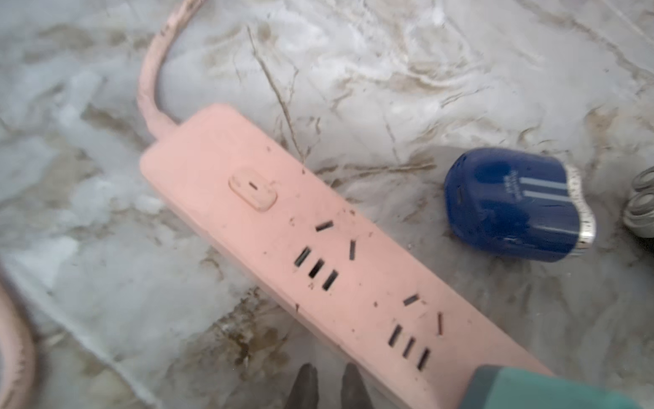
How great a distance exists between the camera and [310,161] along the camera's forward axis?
149mm

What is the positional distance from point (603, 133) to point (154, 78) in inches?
12.58

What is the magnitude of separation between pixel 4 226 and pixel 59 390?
60mm

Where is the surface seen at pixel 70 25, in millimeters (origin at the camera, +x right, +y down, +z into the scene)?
(-126, -82, 145)

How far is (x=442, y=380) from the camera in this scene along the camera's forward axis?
9.3cm

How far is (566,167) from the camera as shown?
0.481 feet

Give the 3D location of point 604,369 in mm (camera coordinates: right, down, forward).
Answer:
(148, 82, 144)

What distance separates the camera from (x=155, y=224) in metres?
0.118

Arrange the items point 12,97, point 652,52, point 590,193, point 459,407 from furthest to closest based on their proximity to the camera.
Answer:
point 652,52 > point 590,193 > point 12,97 > point 459,407

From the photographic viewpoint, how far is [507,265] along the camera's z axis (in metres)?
0.154

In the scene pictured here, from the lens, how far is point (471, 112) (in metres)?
0.196

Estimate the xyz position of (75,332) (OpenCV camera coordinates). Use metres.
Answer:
(-0.088, 0.042, 0.098)

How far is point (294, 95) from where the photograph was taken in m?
0.163

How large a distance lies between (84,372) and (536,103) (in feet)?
0.990

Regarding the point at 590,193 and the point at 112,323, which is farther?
the point at 590,193

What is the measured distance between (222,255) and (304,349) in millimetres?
50

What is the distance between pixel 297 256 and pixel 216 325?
4.4cm

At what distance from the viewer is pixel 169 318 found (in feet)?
0.349

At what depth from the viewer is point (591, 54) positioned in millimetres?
273

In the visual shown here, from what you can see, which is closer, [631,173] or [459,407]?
[459,407]

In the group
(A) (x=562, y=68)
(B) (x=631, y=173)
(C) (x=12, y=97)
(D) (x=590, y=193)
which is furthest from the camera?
(A) (x=562, y=68)

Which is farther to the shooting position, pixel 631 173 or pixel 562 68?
pixel 562 68

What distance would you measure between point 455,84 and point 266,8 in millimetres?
136
